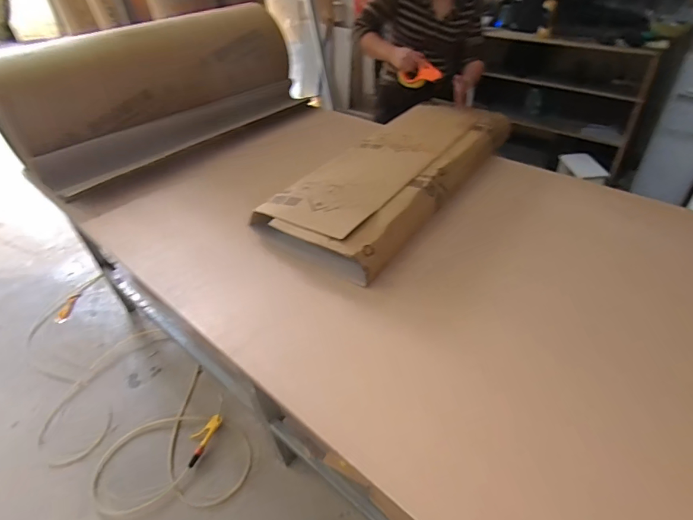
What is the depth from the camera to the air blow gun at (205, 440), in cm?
156.9
